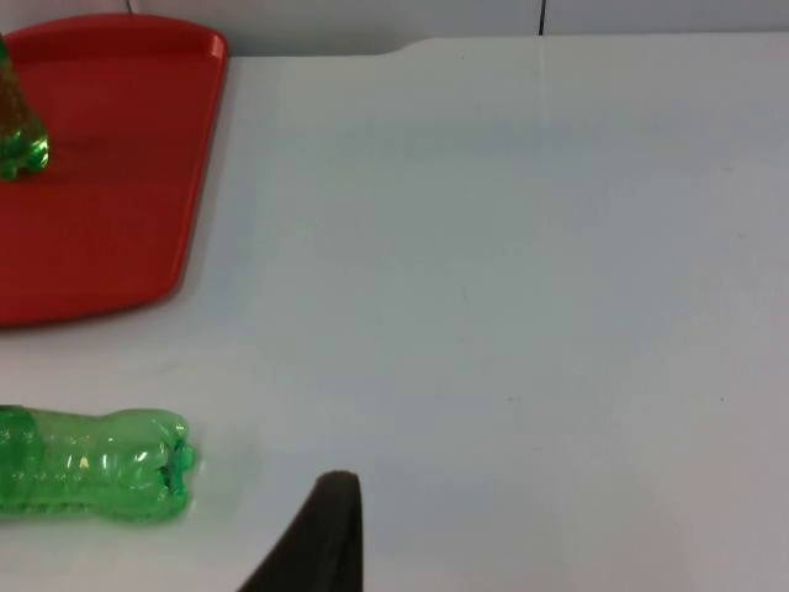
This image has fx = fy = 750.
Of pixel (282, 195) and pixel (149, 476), pixel (282, 195) is lower.
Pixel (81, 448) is 4 centimetres above the table.
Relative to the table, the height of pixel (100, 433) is 4 centimetres.
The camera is 39 centimetres above the table.
